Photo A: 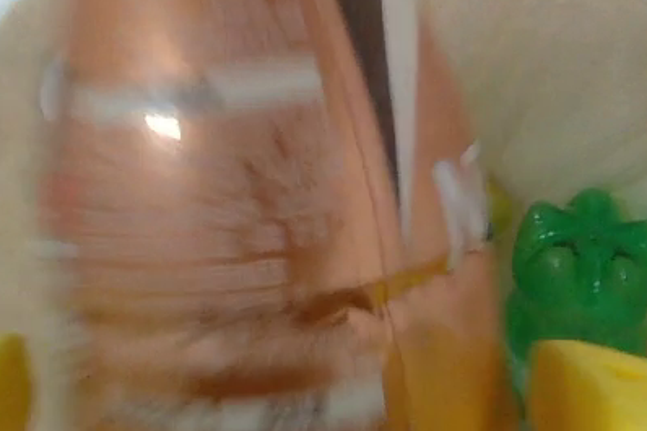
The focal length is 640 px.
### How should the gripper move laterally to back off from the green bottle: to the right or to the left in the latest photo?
left

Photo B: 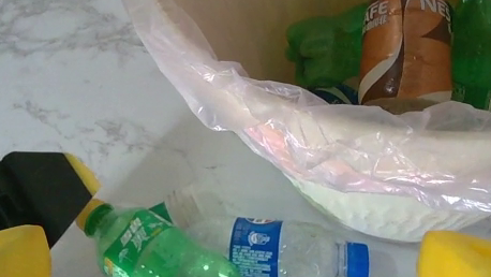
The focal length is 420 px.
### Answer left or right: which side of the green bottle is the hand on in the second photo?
right

